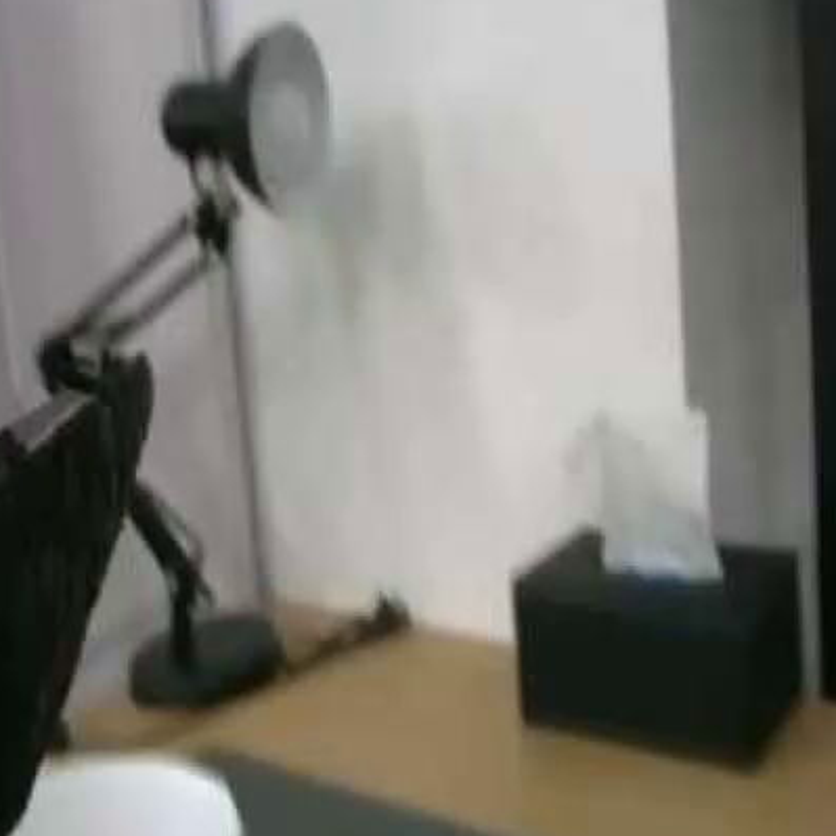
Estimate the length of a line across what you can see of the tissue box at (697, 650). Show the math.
True size ≈ 22.2 cm
Edges: (515, 632), (799, 661)
Size in pixels = √((799 − 515)² + (661 − 632)²) = 285 px
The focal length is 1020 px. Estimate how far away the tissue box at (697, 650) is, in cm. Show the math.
Depth = focal length × true size / size in pixels = 1020 × 22.2 / 285 = 79.5 cm
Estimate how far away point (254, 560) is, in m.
1.17
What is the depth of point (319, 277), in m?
1.07
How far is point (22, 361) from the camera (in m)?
1.29
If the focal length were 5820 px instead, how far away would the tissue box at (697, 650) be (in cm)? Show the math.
Depth = focal length × true size / size in pixels = 5820 × 22.2 / 285 = 453.3 cm
